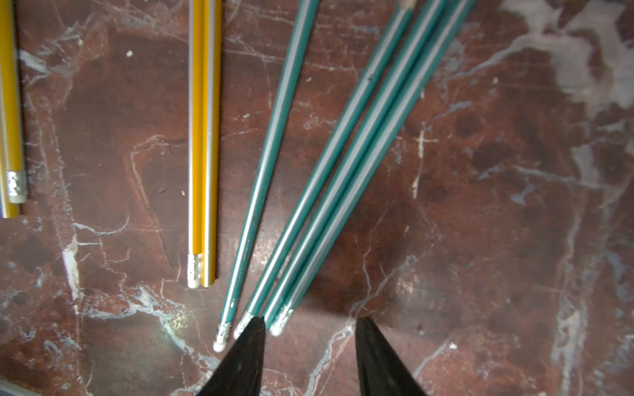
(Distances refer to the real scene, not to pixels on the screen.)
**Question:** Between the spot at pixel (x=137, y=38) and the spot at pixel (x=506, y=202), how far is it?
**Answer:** Approximately 7 inches.

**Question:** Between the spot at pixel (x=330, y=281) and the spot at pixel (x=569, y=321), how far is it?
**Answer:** Approximately 4 inches.

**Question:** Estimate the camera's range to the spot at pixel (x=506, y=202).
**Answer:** Approximately 4 inches.

